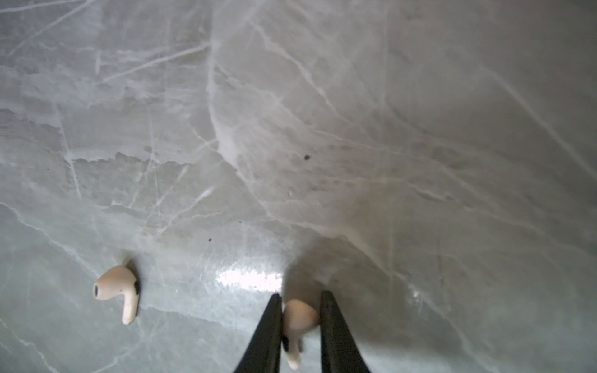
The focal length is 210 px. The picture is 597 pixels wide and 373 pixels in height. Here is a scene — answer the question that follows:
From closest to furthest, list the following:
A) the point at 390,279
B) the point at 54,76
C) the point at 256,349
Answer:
1. the point at 256,349
2. the point at 390,279
3. the point at 54,76

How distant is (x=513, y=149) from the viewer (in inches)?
3.00

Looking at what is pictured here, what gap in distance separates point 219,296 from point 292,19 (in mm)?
126

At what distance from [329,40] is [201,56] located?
0.058 meters

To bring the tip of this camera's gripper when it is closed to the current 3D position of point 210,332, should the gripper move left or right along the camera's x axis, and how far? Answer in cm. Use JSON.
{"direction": "left", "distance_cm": 4.8}

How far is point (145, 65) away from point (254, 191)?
80mm

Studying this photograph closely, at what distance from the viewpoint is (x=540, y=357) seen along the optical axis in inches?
3.23

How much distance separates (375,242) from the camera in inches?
3.54

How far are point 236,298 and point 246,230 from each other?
0.035 m

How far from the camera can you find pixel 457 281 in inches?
3.35

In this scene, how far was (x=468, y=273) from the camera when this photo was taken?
8.4 centimetres

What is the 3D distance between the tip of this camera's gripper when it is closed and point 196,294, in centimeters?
5.7

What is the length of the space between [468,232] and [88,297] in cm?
20.7

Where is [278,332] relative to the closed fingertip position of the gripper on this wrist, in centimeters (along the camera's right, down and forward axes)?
(-0.8, 0.2, -1.4)

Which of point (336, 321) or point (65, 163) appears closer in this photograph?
point (336, 321)

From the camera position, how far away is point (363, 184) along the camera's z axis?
8.8cm

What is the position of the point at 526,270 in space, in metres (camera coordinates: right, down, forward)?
(0.087, 0.030, 0.080)

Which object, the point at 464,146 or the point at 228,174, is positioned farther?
the point at 228,174

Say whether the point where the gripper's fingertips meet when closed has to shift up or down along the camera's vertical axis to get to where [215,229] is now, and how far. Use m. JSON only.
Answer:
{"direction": "up", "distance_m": 0.030}

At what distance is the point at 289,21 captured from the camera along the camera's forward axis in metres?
0.087

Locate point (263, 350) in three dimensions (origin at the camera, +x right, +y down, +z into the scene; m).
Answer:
(-0.011, 0.048, 0.066)

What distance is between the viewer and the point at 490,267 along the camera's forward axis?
0.082 m

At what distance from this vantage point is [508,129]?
7.6 centimetres

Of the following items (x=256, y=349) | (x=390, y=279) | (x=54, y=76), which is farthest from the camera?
(x=54, y=76)

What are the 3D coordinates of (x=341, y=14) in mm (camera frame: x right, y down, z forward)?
(18, -63, 83)

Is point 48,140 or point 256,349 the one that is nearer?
point 256,349

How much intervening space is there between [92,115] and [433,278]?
0.183 m
